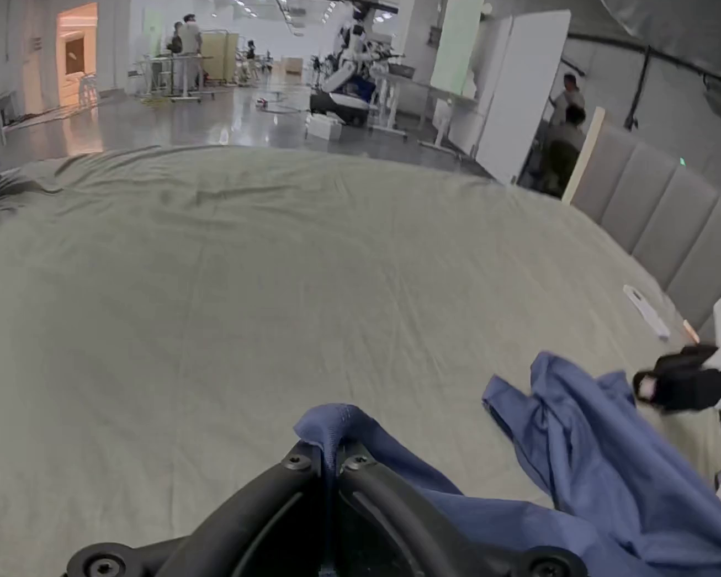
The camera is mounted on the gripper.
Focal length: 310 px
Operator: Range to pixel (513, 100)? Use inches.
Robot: 96.8 in
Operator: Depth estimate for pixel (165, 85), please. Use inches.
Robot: 160.6 in
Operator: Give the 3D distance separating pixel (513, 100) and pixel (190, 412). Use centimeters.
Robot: 335.5 cm
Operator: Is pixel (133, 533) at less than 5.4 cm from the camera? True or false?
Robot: False
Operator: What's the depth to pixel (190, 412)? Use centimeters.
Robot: 19.3 cm
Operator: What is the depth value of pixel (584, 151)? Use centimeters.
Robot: 88.7 cm
